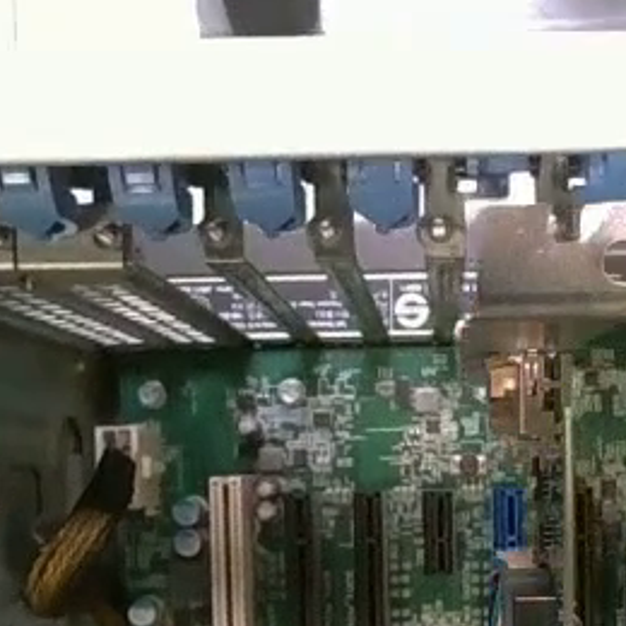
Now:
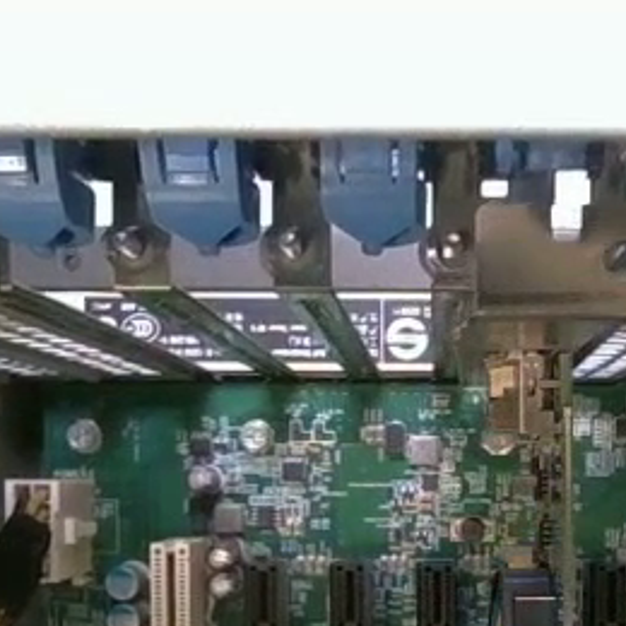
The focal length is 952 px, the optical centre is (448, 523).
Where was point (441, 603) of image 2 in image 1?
[444, 523]
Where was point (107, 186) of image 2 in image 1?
[200, 191]
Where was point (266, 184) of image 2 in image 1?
[309, 186]
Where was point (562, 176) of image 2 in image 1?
[514, 176]
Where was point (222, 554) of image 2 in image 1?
[267, 486]
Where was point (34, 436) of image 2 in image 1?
[112, 397]
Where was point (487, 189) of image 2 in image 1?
[462, 186]
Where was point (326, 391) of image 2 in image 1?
[347, 354]
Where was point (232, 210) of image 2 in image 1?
[288, 205]
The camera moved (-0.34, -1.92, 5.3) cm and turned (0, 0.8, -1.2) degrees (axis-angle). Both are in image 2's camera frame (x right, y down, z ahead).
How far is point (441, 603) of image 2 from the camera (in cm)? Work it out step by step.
Same point in image 1: (444, 523)
Lens distortion: small
With the camera's turn undone = (444, 523) rotated by (0, -0.8, 1.2) degrees = (431, 523)
Disparity in y = 523 - 603 = -80 px
Pixels from centre = 523 - 523 = 0 px
Depth = (focal length · move down - pixels from centre · move ahead) / disparity = (952 · (-1.92) - 0 · 5.3) / (-80) = (-1827.84 - 0) / (-80) = -1827.84 / (-80) = 22.8 cm
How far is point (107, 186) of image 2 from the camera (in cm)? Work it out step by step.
Same point in image 1: (200, 191)
Lens distortion: small
With the camera's turn undone = (200, 191) rotated by (0, -0.8, 1.2) degrees = (193, 184)
Disparity in x = 193 - 107 = 86 px
Pixels from centre = 193 - 448 = -255 px
Depth = (focal length · move right - pixels from centre · move ahead) / disparity = (952 · (-0.34) - (-255) · 5.3) / 86 = (-323.68 - (-1351.5)) / 86 = 1027.82 / 86 = 12.0 cm
